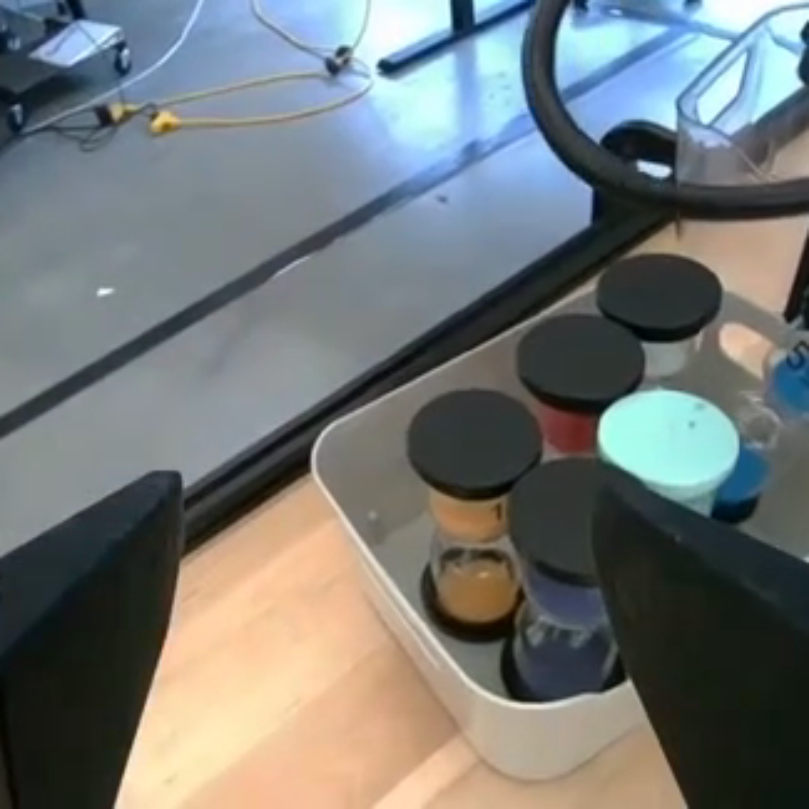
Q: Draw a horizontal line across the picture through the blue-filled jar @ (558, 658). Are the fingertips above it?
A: yes
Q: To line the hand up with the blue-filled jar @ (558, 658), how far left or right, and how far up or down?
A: 7.9 centimeters to the right, then 14.1 centimeters down
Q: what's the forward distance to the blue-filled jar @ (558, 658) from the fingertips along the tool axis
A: 13.9 centimeters
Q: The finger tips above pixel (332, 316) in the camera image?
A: no
